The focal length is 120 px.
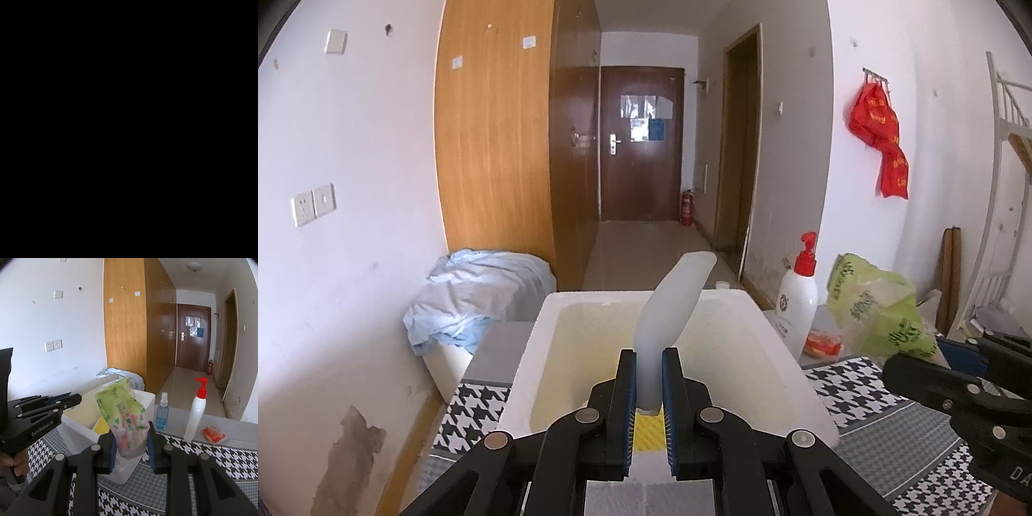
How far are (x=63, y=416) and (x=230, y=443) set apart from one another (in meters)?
0.49

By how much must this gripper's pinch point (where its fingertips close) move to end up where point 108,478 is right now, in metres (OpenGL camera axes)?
(-0.052, -0.166, -0.092)

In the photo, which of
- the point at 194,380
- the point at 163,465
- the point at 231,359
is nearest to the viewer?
the point at 163,465

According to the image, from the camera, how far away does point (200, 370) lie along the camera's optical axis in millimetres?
3269

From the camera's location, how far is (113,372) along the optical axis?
1.57m

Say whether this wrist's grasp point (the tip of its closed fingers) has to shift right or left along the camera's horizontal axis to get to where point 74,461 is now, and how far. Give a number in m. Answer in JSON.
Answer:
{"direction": "left", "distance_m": 0.041}

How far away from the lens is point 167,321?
1.99 metres

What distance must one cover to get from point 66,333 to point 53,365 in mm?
347

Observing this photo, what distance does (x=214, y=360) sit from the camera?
108.41 inches

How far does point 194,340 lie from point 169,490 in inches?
150.77

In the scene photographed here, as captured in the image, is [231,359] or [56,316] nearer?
[56,316]

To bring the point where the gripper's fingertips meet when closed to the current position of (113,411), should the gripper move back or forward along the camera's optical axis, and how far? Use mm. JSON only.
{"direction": "back", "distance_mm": 23}

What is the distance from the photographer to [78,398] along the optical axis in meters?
0.19

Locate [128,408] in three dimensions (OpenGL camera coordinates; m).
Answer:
(-0.001, -0.020, -0.110)

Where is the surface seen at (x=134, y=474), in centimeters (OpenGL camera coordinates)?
(1.2, -21.4, -24.1)

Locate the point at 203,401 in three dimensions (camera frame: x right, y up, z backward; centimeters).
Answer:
(19.2, -3.6, -27.0)

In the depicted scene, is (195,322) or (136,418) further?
(195,322)

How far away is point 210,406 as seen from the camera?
1.69 meters

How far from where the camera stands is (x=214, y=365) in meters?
2.69

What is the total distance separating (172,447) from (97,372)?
5.151ft

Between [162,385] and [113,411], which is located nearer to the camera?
[113,411]

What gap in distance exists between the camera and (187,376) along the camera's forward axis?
2.91 meters

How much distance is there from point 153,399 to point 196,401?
0.409 ft

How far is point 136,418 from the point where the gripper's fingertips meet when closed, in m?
0.03

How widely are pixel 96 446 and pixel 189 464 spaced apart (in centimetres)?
6.5

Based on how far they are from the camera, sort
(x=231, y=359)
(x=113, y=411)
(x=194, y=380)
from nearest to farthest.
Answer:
(x=113, y=411) < (x=231, y=359) < (x=194, y=380)

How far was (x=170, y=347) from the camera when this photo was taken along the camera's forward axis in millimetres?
2504
